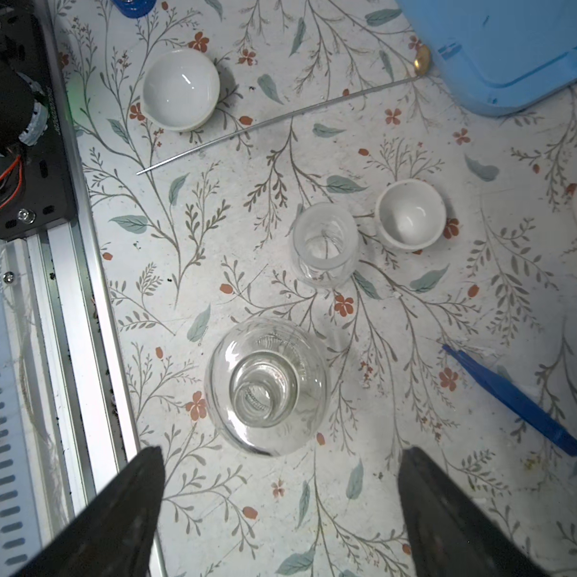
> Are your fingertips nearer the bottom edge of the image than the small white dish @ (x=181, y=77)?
yes
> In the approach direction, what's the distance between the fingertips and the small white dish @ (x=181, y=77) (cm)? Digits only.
24.4
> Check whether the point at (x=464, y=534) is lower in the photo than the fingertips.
yes
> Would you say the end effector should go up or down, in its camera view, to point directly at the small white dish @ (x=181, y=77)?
up
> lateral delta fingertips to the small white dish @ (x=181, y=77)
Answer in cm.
left by 7.8
